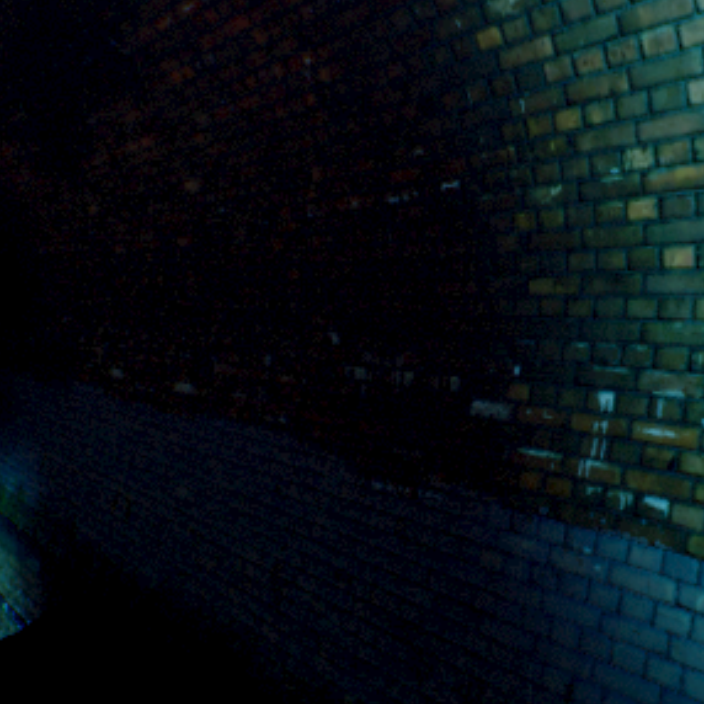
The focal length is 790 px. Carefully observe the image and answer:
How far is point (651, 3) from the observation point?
2.57 m

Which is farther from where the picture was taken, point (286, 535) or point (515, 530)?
point (286, 535)

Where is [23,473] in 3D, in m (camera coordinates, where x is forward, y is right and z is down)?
(9.50, -3.43, 1.38)

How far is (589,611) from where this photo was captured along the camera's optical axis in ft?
9.39

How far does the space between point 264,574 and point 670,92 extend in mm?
3587

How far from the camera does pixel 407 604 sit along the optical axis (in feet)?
12.3

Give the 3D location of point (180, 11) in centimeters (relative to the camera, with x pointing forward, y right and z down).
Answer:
(479, -87, -187)

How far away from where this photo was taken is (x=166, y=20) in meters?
4.97

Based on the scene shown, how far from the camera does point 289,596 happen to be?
182 inches

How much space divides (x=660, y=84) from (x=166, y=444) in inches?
191

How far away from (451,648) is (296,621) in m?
1.31

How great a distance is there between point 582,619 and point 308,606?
6.38 ft

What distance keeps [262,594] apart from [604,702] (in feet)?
8.50

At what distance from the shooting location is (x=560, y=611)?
2.98m

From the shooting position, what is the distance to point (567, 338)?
318 centimetres

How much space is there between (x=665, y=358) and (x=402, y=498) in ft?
5.43

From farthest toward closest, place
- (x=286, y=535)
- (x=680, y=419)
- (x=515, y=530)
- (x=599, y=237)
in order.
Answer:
(x=286, y=535), (x=515, y=530), (x=599, y=237), (x=680, y=419)

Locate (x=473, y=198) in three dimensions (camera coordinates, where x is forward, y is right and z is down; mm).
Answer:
(3609, 587, -693)

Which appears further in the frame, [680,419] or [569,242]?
[569,242]

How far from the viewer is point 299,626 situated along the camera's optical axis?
4.48 m

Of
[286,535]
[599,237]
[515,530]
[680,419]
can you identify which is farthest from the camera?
[286,535]

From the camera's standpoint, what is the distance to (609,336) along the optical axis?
299 centimetres

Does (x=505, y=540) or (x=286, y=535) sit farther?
(x=286, y=535)
